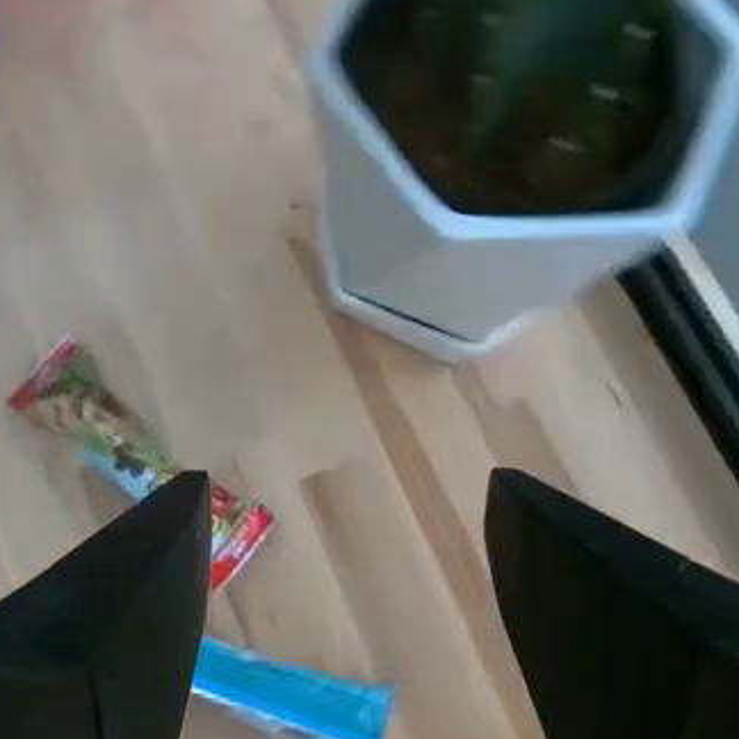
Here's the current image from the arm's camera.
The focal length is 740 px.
In the left-right direction, the multicoloured bar at (135, 450) is displaced from the claw by 7 centimetres left.
Straight-line range from the fingertips to the blue bar at (290, 701): 21 centimetres.
